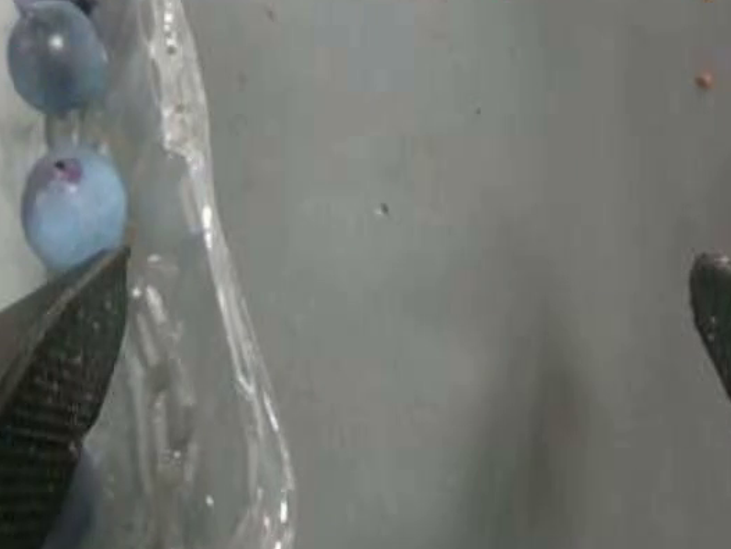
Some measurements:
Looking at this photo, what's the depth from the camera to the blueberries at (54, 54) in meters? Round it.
0.15
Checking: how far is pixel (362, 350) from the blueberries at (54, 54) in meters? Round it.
0.08
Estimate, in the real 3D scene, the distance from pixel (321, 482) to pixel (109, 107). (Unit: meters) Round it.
0.09
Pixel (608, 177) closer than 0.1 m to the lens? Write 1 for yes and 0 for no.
0
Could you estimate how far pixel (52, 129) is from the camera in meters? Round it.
0.16
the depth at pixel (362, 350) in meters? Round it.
0.15
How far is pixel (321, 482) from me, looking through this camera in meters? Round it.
0.14
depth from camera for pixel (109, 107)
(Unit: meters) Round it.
0.17
